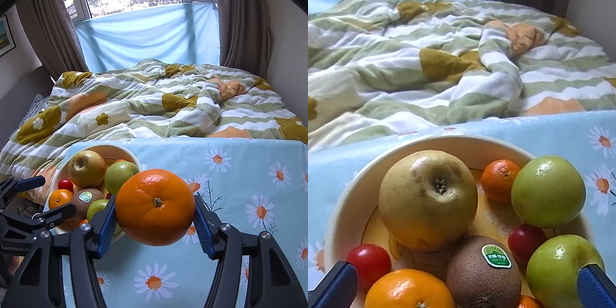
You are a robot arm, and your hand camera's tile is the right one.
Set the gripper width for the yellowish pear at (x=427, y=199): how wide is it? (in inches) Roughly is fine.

3 in

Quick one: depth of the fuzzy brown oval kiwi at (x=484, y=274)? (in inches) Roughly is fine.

6 in

